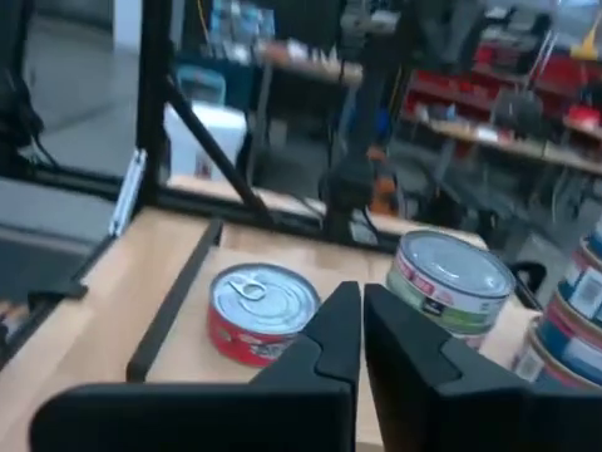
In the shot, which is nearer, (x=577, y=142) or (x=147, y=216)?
(x=147, y=216)

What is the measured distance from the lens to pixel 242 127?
240.3 centimetres

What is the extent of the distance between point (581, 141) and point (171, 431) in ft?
14.22

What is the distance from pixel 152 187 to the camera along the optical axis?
749 mm

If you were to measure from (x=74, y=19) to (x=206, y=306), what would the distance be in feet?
18.26

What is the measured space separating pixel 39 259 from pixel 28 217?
42.8 cm

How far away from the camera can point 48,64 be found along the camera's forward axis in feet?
14.97

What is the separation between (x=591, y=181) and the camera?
3.54m

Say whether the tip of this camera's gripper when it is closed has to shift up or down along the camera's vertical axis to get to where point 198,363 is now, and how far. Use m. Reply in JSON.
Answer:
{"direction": "down", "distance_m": 0.075}

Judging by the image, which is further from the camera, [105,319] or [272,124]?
[272,124]

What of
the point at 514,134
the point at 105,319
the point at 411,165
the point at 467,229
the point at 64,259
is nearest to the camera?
the point at 105,319

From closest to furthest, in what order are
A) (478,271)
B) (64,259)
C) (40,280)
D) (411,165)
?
(478,271), (40,280), (64,259), (411,165)

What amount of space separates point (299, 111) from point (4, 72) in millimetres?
2563

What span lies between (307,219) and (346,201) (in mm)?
103

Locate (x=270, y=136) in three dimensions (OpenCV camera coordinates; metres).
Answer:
(-0.235, -0.698, 3.186)

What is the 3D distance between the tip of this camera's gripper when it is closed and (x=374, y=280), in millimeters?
619

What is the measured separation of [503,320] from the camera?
40.4 centimetres

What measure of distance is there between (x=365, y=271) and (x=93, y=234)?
1911 mm

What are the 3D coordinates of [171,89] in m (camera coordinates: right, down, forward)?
(-0.209, -0.220, 0.668)

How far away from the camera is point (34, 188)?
8.128 ft

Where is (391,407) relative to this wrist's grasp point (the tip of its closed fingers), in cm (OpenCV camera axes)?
(0.0, 1.3, -3.7)

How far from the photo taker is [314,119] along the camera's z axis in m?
3.14

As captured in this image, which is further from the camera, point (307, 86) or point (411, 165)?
point (411, 165)

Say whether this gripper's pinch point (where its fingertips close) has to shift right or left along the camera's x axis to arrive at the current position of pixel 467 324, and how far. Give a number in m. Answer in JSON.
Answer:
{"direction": "right", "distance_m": 0.095}

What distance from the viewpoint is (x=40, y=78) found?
4.12 metres

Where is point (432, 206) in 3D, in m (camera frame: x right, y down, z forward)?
(0.833, -0.123, 2.537)

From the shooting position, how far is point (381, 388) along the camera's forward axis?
78 millimetres
